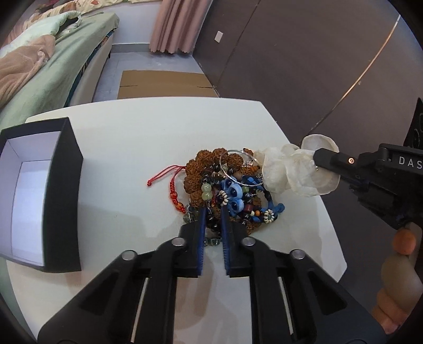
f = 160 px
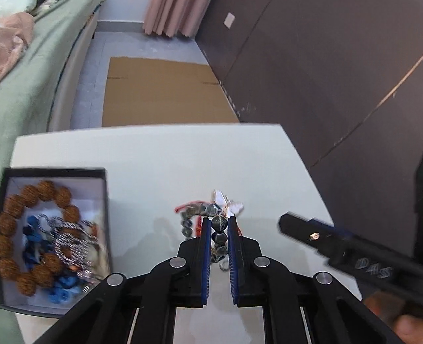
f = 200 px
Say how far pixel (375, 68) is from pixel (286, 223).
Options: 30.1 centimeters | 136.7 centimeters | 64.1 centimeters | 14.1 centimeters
64.1 centimeters
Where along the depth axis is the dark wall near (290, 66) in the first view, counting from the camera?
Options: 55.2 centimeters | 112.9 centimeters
55.2 centimeters
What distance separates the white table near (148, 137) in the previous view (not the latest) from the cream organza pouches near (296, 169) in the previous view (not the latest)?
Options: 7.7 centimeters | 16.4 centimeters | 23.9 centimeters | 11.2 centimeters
16.4 centimeters
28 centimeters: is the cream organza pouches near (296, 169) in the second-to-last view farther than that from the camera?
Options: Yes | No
No
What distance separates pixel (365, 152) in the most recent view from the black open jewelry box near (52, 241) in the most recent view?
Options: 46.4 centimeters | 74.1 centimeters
74.1 centimeters
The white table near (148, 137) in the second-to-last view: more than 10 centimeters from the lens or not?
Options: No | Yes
Yes
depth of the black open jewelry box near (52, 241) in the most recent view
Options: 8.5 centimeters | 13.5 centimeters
13.5 centimeters
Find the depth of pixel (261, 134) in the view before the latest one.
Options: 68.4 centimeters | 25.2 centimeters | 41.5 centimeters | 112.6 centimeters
25.2 centimeters
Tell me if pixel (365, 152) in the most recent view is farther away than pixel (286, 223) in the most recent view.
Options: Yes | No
Yes
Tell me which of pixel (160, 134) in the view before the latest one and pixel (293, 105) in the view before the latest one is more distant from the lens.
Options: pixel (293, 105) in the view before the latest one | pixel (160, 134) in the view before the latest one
pixel (293, 105) in the view before the latest one
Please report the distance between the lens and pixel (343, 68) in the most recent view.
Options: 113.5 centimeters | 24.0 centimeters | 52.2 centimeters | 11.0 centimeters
52.2 centimeters
